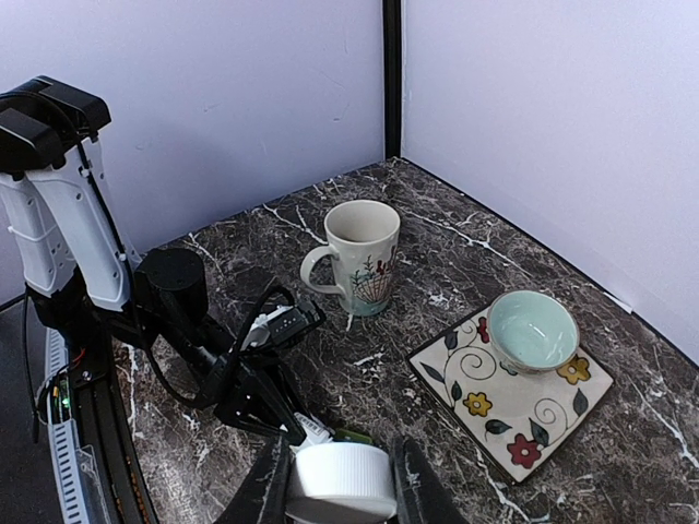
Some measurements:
For this image, is the camera closer to pixel [340, 154] or not, when compared with the white ribbed cap at [341, 478]? (yes/no) -> No.
distance from camera to pixel [292, 324]? No need to be exact. -> 13 inches.
Taking depth into account, what's the distance between pixel [615, 402] and the white ribbed cap at [341, 478]? No need to be exact. -> 19 inches.
Which object, pixel [615, 402] or pixel [184, 195], has more distance to the camera? -> Pixel [184, 195].
Pixel [304, 14] is it farther from camera than pixel [316, 257]? (yes/no) -> Yes.
